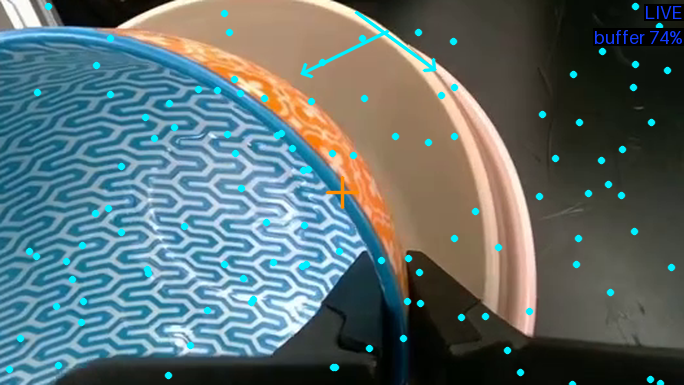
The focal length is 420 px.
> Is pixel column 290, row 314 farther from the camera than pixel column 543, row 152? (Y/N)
N
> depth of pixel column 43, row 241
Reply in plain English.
Somewhere near 0.138 meters.
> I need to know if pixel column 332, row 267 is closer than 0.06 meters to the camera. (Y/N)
N
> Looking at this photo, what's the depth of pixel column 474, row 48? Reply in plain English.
Depth: 0.274 meters.
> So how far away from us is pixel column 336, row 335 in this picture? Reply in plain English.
About 0.063 meters from the camera.
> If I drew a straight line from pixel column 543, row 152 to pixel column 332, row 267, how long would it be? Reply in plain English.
My estimate is 0.156 meters.
